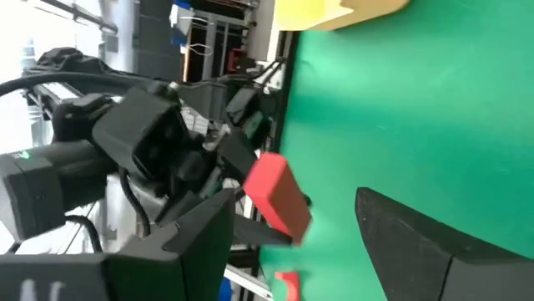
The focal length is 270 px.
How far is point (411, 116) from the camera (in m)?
0.251
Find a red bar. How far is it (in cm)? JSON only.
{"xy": [279, 199], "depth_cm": 14.4}
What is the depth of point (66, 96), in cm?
34.5
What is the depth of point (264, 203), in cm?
14.2
